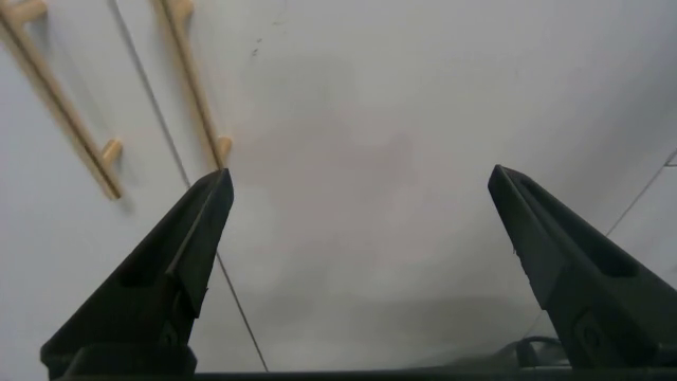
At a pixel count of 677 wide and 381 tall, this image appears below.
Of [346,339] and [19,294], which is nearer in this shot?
[19,294]

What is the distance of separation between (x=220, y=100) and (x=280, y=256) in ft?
0.61

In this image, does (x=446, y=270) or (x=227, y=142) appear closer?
(x=227, y=142)

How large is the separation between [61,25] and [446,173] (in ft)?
0.95

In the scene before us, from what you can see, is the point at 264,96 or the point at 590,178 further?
the point at 590,178

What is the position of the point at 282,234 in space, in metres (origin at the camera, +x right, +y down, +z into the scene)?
(-0.055, 0.040, 0.346)

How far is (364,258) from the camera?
1.259 feet

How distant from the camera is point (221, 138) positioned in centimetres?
26.3

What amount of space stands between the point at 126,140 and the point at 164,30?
3.87 inches

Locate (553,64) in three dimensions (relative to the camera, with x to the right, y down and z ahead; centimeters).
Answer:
(14.8, -9.0, 23.5)

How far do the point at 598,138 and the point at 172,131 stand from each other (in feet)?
1.11

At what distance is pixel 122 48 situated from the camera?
0.703ft

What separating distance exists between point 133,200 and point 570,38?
0.36 metres

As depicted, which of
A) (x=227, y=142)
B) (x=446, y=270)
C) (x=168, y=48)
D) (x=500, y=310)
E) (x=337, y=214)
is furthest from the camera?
(x=500, y=310)

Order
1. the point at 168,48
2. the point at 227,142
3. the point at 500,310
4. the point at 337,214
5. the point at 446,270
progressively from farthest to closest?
the point at 500,310 → the point at 446,270 → the point at 337,214 → the point at 227,142 → the point at 168,48

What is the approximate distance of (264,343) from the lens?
1.743 ft

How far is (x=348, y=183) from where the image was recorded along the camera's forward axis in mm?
302

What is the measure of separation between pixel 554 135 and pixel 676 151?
0.393ft

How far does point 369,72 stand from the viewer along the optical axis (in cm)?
23.4

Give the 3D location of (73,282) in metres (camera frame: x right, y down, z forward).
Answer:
(-0.295, 0.097, 0.381)

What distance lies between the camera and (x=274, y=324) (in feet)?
1.59

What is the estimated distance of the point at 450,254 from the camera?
386mm

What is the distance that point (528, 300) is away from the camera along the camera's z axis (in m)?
0.48
